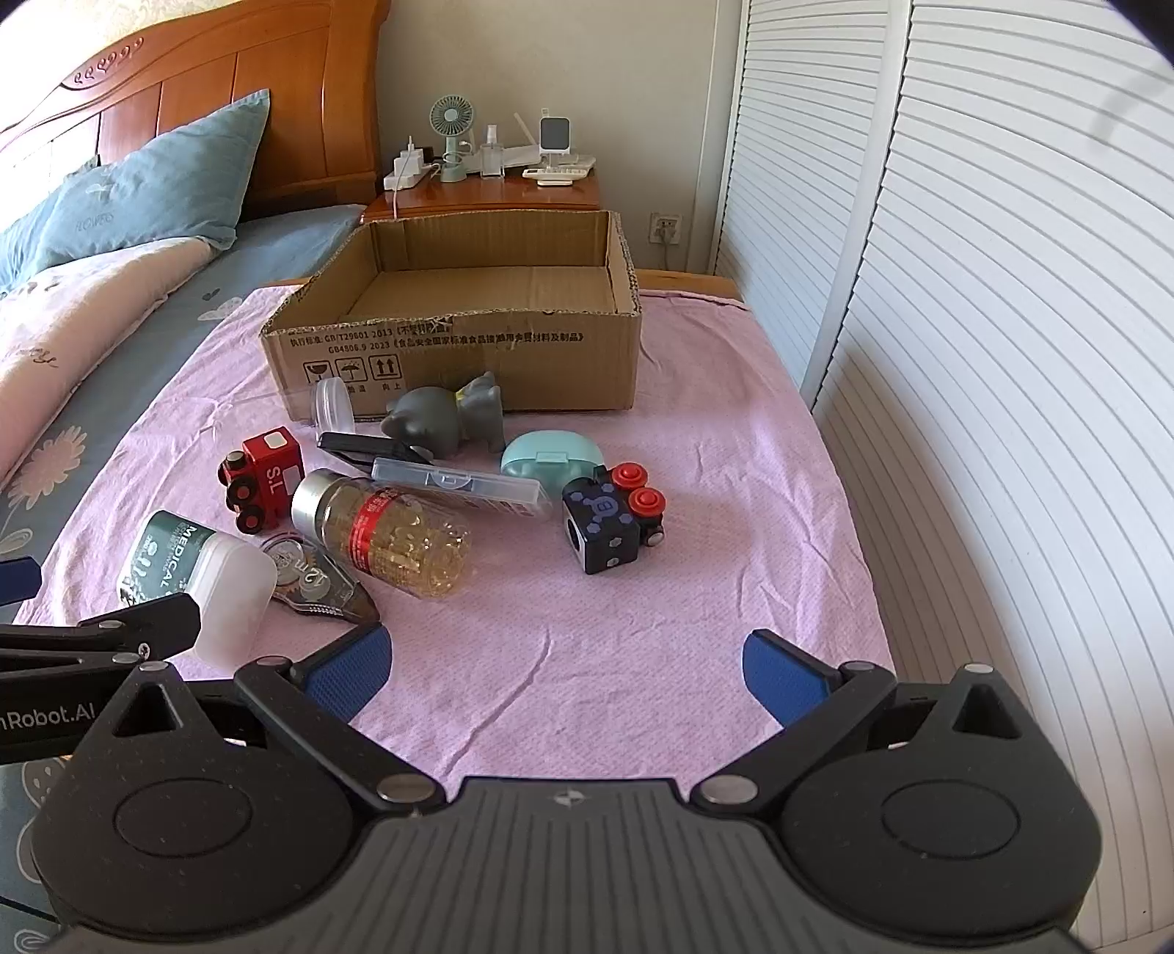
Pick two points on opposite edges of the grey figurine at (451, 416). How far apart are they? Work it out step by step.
True span ~ 7.2 cm
Edges: (381, 425), (502, 411)
Span in pixels = sqrt((502 - 381)**2 + (425 - 411)**2) = 122 px
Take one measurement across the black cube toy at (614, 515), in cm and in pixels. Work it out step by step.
True span ~ 5.3 cm
Edges: (594, 472), (635, 558)
Span in pixels = sqrt((635 - 594)**2 + (558 - 472)**2) = 95 px
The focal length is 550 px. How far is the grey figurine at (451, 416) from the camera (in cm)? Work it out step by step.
Distance = focal length * true span / span in pixels = 550 * 7.2 / 122 = 32.5 cm
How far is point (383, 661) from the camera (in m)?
0.122
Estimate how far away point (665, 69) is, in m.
0.997
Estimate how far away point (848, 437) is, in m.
0.637
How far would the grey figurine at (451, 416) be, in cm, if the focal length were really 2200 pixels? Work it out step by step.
Distance = focal length * true span / span in pixels = 2200 * 7.2 / 122 = 129.8 cm
